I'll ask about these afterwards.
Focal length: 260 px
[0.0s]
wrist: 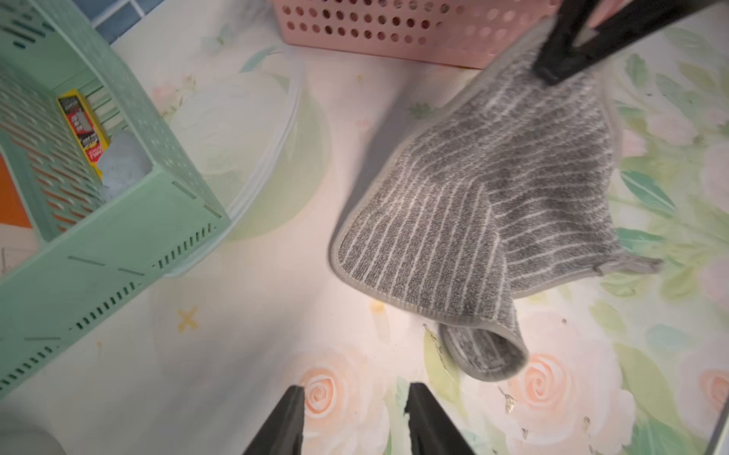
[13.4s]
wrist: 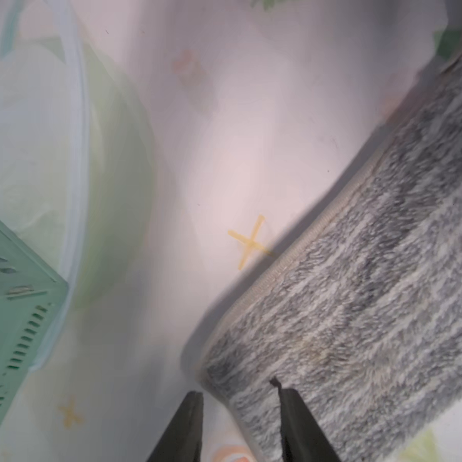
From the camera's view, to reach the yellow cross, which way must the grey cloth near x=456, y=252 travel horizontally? Left
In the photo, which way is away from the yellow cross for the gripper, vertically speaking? Down
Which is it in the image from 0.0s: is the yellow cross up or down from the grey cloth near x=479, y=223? Down
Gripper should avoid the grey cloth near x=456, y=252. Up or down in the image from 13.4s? Down
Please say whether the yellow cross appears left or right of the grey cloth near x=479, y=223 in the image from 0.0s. Left
